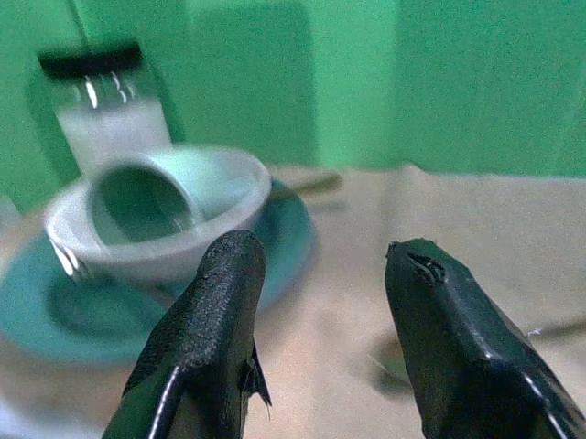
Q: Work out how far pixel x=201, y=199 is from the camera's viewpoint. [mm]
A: 244 mm
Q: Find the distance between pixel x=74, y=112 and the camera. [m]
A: 0.359 m
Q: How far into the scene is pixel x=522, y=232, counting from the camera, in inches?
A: 12.6 in
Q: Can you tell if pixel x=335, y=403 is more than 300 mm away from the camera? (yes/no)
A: No
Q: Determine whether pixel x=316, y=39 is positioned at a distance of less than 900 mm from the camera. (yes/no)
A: Yes
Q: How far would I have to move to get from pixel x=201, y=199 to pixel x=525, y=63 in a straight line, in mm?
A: 319 mm
